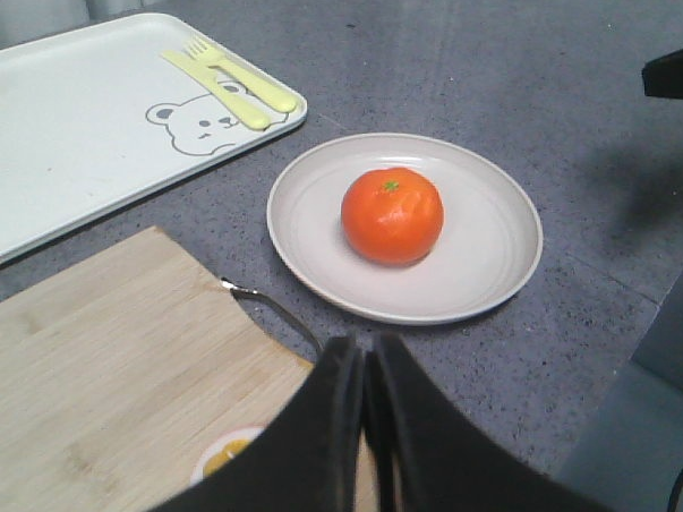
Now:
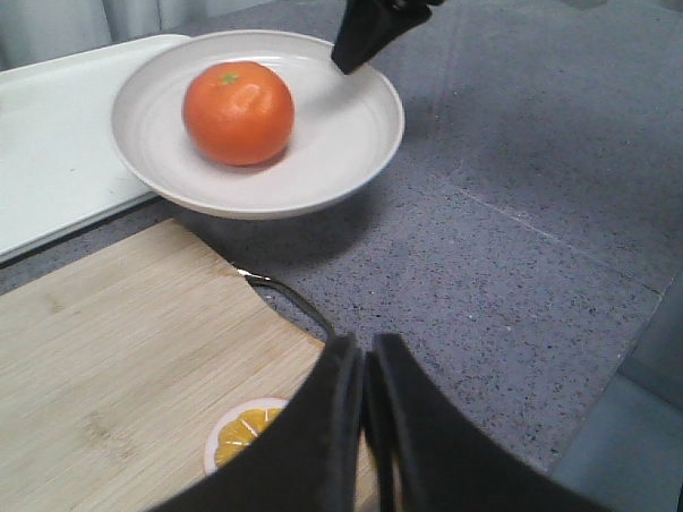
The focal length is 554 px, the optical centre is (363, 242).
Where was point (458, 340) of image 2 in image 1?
[450, 356]
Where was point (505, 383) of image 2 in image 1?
[498, 403]
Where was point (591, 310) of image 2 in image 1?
[588, 323]
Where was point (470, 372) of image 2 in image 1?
[463, 391]
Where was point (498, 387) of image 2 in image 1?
[492, 408]
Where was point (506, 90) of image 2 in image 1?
[505, 75]
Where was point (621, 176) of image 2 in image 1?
[621, 172]
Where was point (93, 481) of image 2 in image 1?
out of view
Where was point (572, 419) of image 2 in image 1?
[566, 443]
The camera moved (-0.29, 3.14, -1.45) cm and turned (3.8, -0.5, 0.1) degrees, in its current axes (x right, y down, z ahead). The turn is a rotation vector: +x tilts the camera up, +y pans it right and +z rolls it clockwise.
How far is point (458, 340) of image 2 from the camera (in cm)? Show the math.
In image 1: (450, 356)
Lens distortion: small
Corrected for the turn = (450, 356) rotated by (-3.8, 0.5, -0.1) degrees = (457, 395)
Shift in y = 395 - 340 = 55 px
Pixels from centre = 395 - 242 = 153 px
Depth = (focal length · move down - pixels from centre · move ahead) / shift = (554 · 3.14 - 153 · (-1.45)) / 55 = (1739.56 - (-221.85)) / 55 = 1961.41 / 55 = 35.7 cm
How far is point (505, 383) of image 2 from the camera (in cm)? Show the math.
In image 1: (498, 403)
Lens distortion: small
Corrected for the turn = (498, 403) rotated by (-3.8, 0.5, -0.1) degrees = (506, 444)
Shift in y = 444 - 383 = 61 px
Pixels from centre = 444 - 242 = 202 px
Depth = (focal length · move down - pixels from centre · move ahead) / shift = (554 · 3.14 - 202 · (-1.45)) / 61 = (1739.56 - (-292.9)) / 61 = 2032.46 / 61 = 33.3 cm
